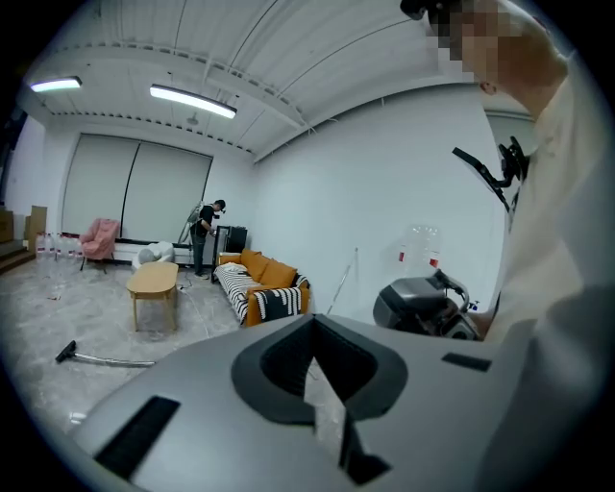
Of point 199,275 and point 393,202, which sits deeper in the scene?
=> point 199,275
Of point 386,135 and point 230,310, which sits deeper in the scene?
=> point 230,310
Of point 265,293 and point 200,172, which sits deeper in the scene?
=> point 200,172
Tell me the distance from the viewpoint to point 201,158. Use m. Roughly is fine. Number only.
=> 2.6
